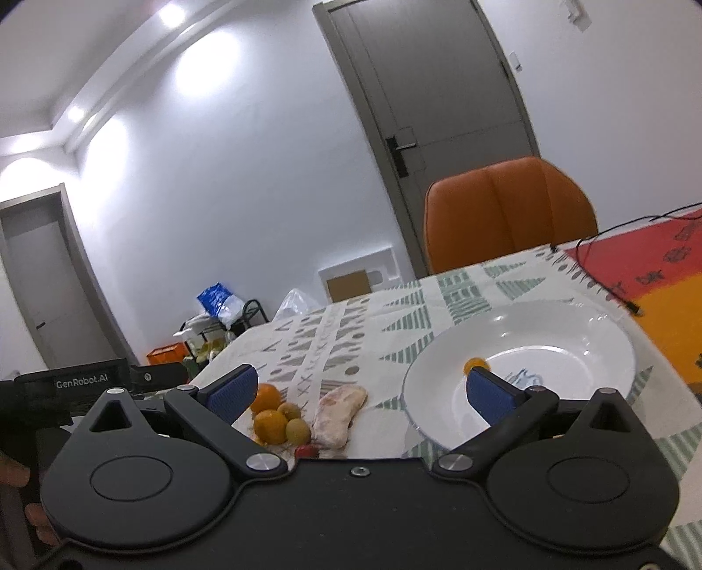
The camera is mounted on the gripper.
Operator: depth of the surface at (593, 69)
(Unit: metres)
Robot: About 0.670m.
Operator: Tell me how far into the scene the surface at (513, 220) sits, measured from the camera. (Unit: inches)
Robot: About 30.6in.
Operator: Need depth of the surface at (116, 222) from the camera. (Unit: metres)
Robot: Estimated at 2.001m.
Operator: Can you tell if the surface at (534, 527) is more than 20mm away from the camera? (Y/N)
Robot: Y.
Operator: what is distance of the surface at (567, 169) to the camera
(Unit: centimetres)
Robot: The surface at (567, 169) sits about 121.7cm away.
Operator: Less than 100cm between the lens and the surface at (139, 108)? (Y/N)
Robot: N.
